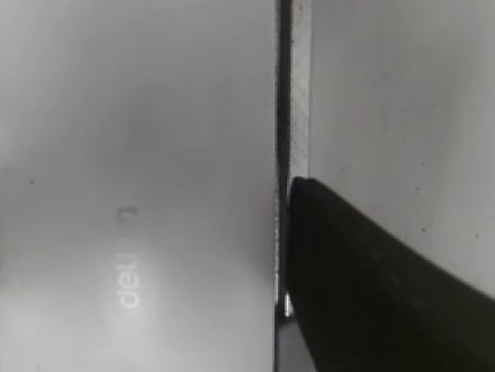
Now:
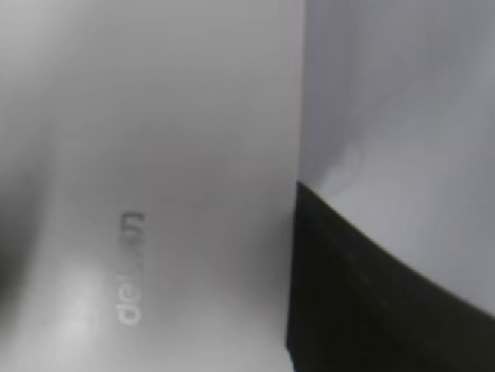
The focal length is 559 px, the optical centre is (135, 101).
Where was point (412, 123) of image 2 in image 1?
out of view
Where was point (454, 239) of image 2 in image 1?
out of view
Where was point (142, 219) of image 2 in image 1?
moved
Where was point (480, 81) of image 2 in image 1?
out of view
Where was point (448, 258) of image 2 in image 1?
out of view
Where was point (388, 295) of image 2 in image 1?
on the gripper
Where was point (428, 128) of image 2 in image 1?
out of view
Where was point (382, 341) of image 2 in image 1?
on the gripper
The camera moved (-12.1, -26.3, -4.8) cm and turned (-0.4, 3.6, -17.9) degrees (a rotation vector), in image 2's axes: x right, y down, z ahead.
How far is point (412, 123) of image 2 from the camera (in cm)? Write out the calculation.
Same point in image 1: out of view, so can't triangulate
Depth by eye ≈ 14.3 cm
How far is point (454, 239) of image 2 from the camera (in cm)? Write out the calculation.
Same point in image 1: out of view, so can't triangulate
Depth by eye ≈ 14.9 cm
